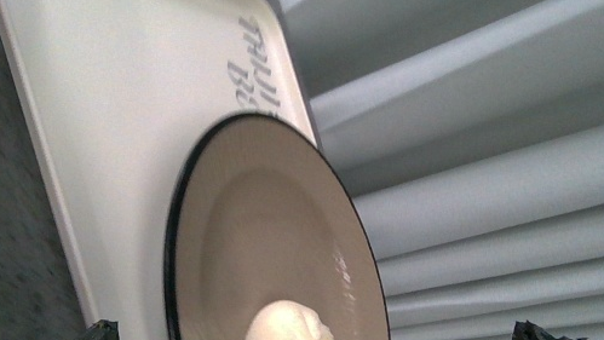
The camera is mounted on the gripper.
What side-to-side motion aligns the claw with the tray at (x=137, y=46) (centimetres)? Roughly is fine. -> left by 9
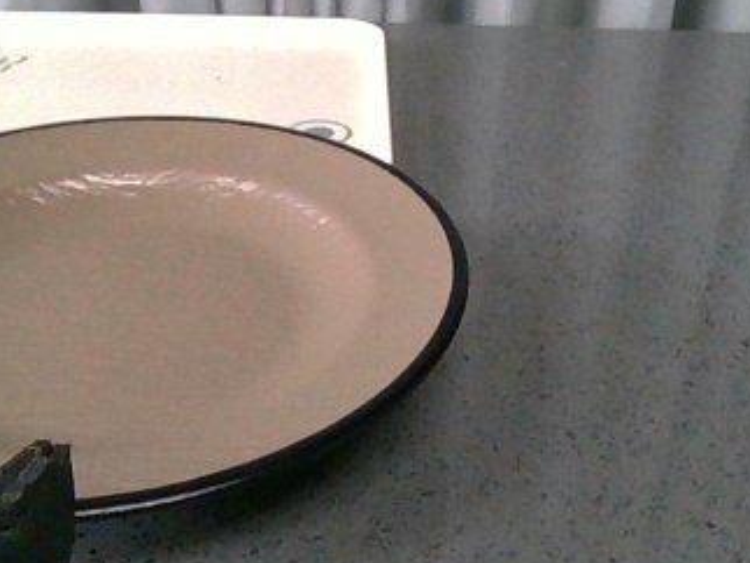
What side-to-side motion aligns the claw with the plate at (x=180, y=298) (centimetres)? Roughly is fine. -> left by 7
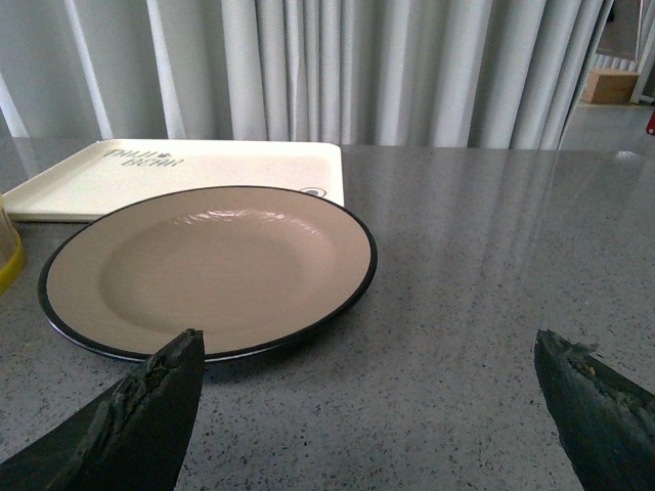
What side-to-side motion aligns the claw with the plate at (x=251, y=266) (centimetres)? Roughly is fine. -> left by 7
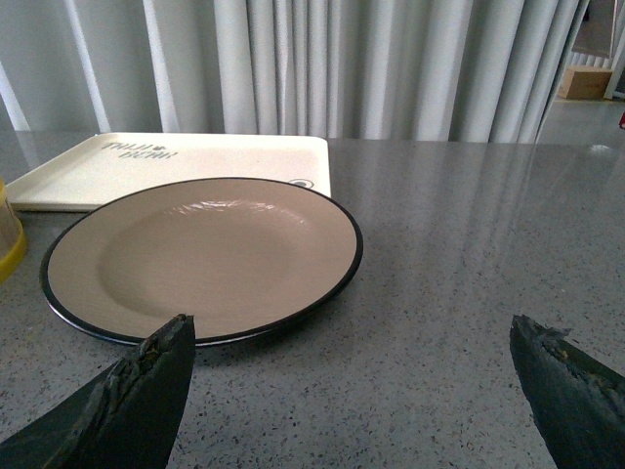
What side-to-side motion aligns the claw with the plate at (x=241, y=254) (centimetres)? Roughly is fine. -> left by 7
